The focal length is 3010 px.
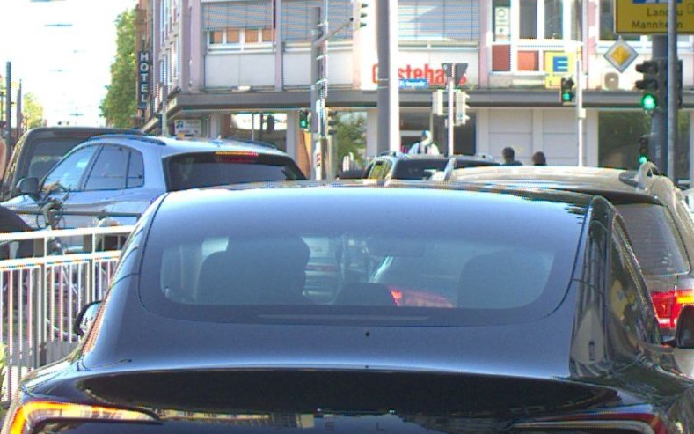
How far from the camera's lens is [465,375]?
6.66 m

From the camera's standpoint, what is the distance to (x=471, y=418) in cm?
665

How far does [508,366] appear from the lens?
674 cm

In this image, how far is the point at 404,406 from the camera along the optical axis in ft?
21.8

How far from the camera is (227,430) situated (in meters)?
6.74
